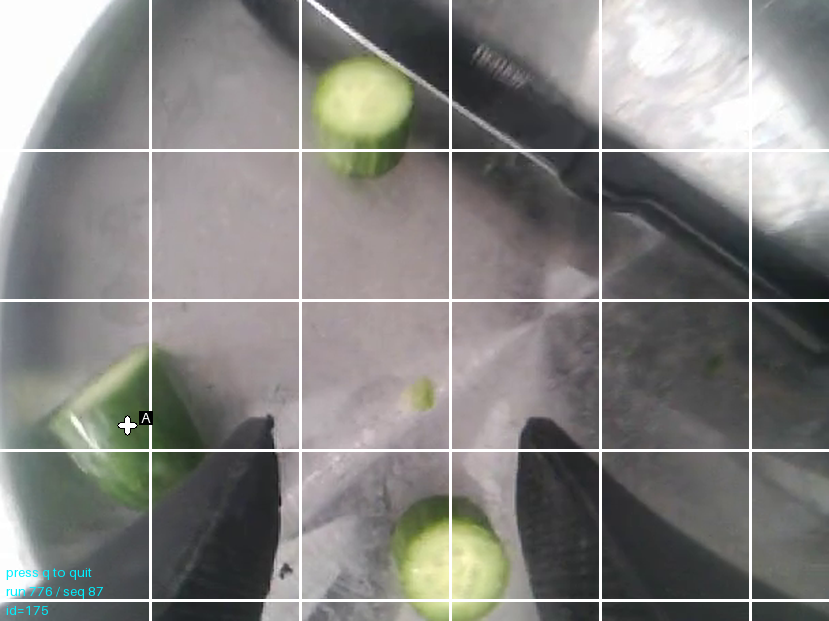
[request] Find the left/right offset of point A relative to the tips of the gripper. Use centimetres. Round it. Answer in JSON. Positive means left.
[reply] {"left_cm": 5}
